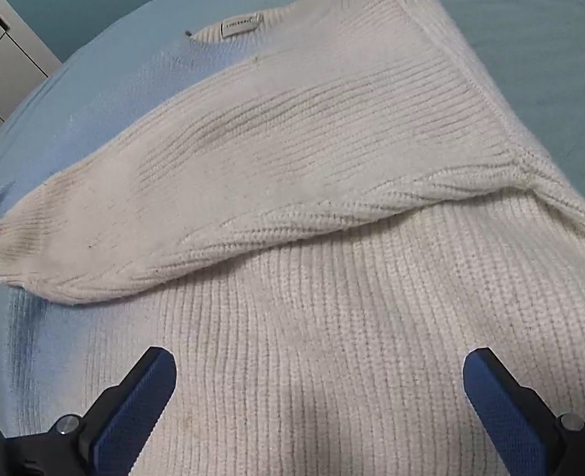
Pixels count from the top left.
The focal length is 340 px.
Give the depth of the spot at (345,440) relative to the camera.
Answer:
around 0.113 metres
Kindly provide the distance between the spot at (151,169) and the spot at (345,440).
Answer:
around 0.204 metres
Has the spot at (205,438) got more than 0.068 metres of space between it and the camera?
Answer:
yes
Depth of the spot at (196,393) from the viewer?
Answer:
around 0.141 metres
What's the straight distance from the spot at (319,166) over to the spot at (196,393)?
Answer:
around 0.124 metres
What's the camera's distance to the spot at (151,169)?
Answer:
around 0.221 metres
What depth would a depth sensor at the camera report for the spot at (319,166)?
Answer:
around 0.168 metres
